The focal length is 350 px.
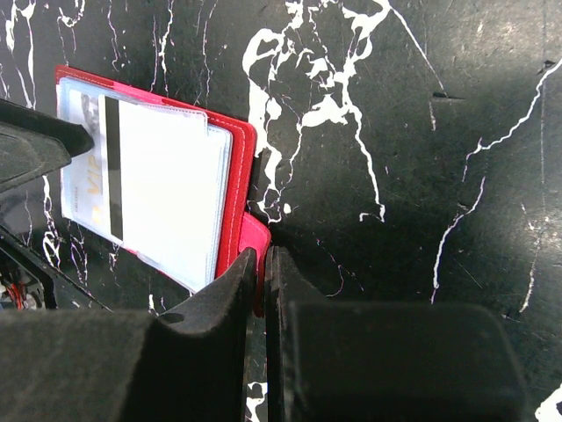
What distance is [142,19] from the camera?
0.171 metres

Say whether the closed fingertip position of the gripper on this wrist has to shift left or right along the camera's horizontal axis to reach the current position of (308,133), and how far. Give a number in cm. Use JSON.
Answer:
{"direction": "right", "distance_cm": 1.9}

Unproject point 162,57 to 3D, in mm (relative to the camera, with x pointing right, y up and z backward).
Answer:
(-60, 78, -171)

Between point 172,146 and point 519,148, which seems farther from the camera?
point 172,146

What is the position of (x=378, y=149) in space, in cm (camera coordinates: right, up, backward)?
(3.5, 2.4, -12.7)

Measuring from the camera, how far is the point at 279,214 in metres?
0.159

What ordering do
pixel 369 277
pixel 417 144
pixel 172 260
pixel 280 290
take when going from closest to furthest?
pixel 280 290 → pixel 417 144 → pixel 369 277 → pixel 172 260

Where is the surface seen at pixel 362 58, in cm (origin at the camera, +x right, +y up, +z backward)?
(2.8, 5.5, -12.1)

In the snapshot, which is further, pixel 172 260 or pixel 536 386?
pixel 172 260

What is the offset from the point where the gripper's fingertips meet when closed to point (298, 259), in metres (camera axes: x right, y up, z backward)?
(0.016, -0.004, -0.011)

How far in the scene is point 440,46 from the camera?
10.8 cm

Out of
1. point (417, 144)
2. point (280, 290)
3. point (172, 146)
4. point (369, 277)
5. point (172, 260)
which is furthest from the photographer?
point (172, 260)

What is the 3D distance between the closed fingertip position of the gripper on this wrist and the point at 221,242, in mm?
32

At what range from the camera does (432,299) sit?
0.129 metres

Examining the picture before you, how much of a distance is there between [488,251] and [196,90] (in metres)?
0.141

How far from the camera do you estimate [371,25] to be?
11.7 centimetres

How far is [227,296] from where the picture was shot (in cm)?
8.9

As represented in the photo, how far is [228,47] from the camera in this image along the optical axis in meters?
0.149

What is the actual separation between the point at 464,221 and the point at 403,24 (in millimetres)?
69

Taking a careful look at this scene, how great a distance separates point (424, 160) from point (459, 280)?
0.045 metres

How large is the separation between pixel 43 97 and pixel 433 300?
0.902ft

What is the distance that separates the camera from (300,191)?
5.89 inches

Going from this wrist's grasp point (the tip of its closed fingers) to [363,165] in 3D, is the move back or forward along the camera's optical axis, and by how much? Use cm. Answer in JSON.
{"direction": "back", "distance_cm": 1.8}

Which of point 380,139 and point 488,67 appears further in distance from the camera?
point 380,139

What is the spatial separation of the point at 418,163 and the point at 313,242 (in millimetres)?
56

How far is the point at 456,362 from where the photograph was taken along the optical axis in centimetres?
3.1

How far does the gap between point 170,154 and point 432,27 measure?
12.4 centimetres
